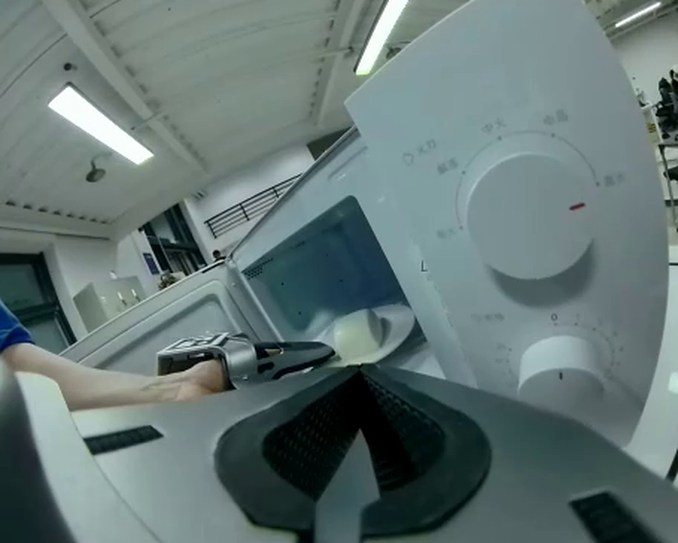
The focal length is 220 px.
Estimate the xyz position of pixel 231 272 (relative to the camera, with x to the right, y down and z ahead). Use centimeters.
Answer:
(-17.6, 0.3, 35.8)

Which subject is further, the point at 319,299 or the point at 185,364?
the point at 319,299

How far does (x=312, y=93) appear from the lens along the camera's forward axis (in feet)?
8.68

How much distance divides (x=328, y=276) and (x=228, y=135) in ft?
10.87

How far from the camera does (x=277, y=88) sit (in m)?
2.27

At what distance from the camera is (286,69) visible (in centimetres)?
199.5

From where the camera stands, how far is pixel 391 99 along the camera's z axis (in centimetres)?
7.3

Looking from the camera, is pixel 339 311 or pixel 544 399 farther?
pixel 339 311

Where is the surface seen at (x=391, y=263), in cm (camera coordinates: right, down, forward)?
(3.6, -0.6, 15.3)

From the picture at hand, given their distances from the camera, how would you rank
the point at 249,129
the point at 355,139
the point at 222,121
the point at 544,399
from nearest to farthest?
the point at 544,399, the point at 355,139, the point at 222,121, the point at 249,129

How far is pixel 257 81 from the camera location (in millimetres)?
1987

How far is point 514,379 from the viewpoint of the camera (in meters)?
0.09

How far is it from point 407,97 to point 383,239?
9.1cm

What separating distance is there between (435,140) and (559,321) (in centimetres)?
8.8

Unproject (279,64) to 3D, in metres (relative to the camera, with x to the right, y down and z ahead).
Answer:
(-0.702, -2.204, 1.874)

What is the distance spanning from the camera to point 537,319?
0.240 ft

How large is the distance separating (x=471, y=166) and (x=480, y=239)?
27mm

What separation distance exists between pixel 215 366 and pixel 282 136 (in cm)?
390.3

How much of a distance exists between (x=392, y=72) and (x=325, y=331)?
40.1 centimetres

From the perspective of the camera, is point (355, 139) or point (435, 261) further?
point (355, 139)

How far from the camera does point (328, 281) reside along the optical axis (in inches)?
19.61

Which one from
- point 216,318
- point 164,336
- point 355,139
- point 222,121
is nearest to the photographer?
point 355,139

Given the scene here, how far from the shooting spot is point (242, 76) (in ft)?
5.96
